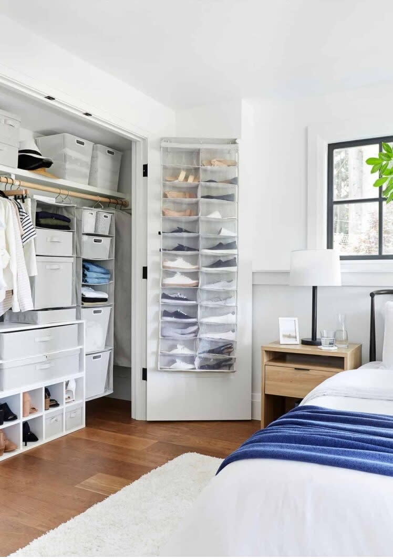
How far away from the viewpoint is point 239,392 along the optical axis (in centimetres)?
374

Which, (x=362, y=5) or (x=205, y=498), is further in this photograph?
(x=362, y=5)

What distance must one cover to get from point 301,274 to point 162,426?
1.56m

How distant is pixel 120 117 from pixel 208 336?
1771 millimetres

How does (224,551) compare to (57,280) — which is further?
(57,280)

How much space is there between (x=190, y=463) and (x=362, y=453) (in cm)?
166

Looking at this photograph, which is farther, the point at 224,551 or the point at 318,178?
the point at 318,178

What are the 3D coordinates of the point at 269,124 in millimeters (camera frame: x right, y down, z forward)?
(597, -1260, 3834)

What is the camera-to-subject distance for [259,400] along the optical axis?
3785 mm

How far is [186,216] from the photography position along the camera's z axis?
3.72 meters

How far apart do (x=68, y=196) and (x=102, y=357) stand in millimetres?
1430

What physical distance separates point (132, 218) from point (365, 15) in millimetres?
2157

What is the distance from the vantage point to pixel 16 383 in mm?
3068

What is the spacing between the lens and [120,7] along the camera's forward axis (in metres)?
2.49

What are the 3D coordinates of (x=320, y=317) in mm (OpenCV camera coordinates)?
(956, 289, 3623)

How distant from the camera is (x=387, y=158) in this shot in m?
2.14

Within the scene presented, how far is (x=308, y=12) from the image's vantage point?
98.7 inches

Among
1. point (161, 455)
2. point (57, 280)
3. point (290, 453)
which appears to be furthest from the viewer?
point (57, 280)

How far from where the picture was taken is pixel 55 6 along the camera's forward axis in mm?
2477

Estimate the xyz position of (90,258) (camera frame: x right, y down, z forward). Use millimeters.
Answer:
(-876, -172, 3896)

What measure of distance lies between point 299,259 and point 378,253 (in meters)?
0.65

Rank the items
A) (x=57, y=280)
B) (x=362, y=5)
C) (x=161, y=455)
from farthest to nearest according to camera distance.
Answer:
(x=57, y=280), (x=161, y=455), (x=362, y=5)

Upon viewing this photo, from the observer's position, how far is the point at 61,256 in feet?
11.8
